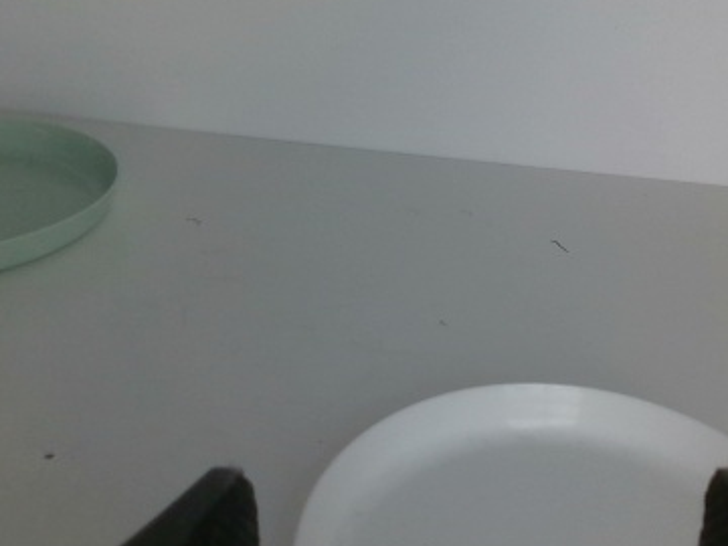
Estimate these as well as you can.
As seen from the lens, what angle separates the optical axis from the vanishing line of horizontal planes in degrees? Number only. 30
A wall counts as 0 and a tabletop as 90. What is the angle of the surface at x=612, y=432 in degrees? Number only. 40
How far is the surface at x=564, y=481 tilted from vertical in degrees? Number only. 88
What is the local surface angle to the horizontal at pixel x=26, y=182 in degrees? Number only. 1
